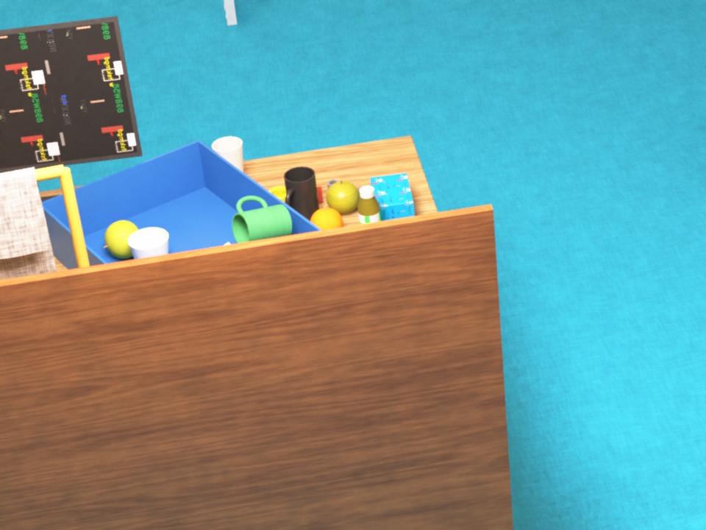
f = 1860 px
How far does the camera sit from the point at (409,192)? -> 398 centimetres.
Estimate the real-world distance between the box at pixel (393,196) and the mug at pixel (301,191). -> 20 centimetres.
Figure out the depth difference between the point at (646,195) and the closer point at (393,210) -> 122 centimetres.
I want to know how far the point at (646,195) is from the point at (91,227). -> 178 centimetres.
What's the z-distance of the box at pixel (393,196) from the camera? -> 397 centimetres.
